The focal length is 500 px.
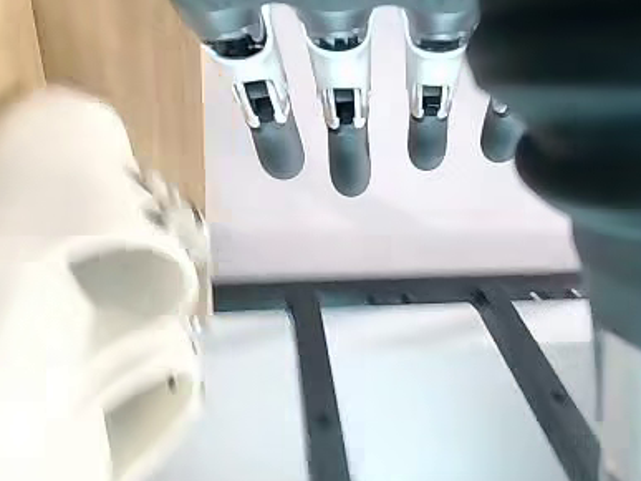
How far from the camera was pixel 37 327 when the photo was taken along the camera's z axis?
0.148m

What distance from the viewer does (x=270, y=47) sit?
116mm

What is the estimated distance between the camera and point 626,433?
0.235 ft

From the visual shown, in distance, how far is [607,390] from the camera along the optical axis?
0.072 meters

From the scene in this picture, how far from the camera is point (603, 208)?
53 mm

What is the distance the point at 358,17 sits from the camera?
0.295ft

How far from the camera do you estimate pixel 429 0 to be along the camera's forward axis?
75 millimetres

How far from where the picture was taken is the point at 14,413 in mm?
127

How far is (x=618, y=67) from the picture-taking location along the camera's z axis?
0.151ft
